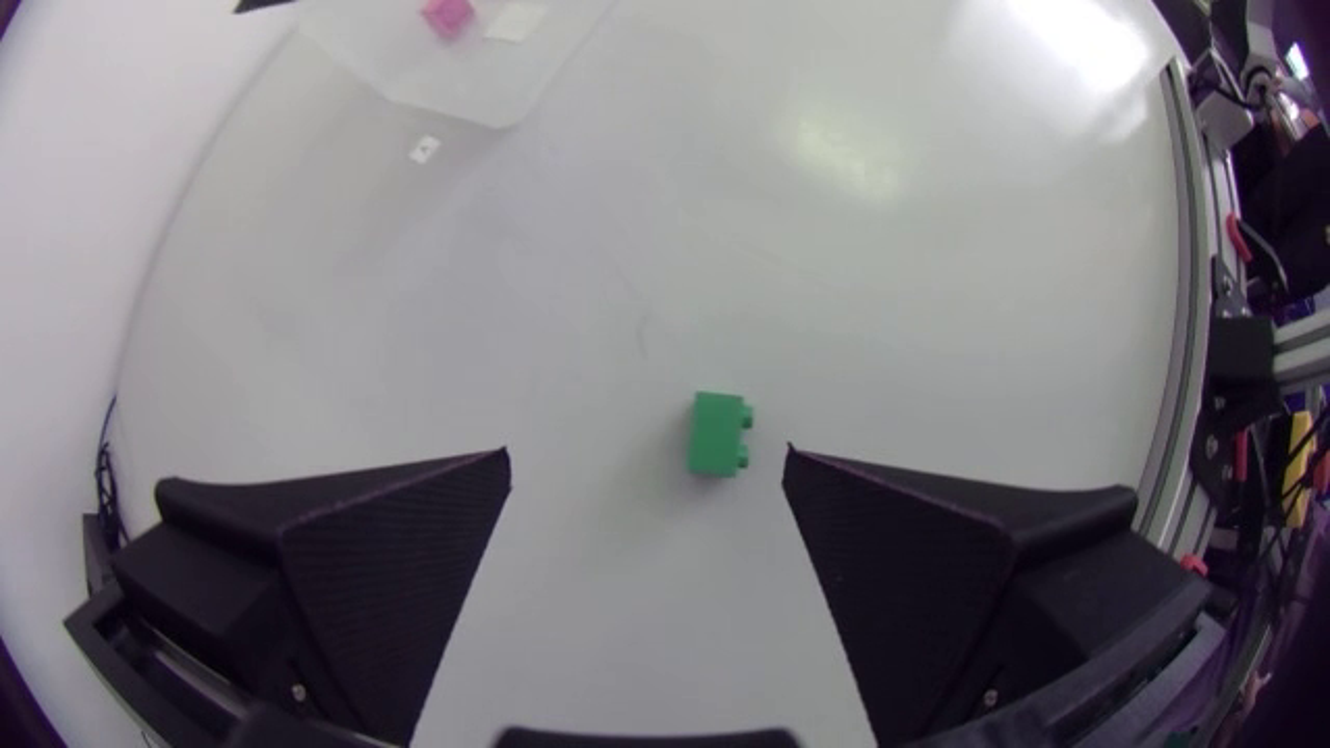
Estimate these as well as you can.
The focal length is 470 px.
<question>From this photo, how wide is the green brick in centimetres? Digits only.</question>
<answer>2.0</answer>
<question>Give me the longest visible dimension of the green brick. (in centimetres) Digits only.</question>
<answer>3.2</answer>
